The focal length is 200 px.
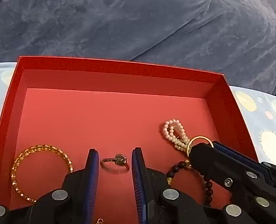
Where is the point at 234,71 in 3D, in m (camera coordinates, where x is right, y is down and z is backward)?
(0.414, -0.168, -0.801)

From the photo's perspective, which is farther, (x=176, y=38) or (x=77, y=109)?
(x=176, y=38)

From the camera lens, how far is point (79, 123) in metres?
0.207

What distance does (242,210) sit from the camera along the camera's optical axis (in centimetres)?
6.8

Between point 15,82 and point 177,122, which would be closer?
point 15,82

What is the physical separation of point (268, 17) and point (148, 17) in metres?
0.608

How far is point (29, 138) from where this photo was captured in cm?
18.1

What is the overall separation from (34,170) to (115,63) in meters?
0.133

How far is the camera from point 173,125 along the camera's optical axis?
0.742 feet

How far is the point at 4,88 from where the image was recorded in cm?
20.0

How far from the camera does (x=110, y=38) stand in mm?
623

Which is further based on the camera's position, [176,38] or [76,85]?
[176,38]

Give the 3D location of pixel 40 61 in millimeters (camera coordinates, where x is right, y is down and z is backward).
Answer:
(-97, -50, -184)

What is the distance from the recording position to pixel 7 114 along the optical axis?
0.148 meters

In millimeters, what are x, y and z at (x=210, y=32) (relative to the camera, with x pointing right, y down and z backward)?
(273, -285, -684)

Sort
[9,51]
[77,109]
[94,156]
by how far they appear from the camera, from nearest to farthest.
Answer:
1. [94,156]
2. [77,109]
3. [9,51]

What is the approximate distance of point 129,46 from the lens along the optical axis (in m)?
0.653

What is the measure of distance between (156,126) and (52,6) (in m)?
0.513

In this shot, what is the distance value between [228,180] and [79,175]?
0.259 ft

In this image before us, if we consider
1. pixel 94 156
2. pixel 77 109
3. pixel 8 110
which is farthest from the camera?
pixel 77 109

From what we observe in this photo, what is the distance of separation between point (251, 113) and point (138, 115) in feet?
0.661

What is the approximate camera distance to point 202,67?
0.762 metres

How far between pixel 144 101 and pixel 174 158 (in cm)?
7.7
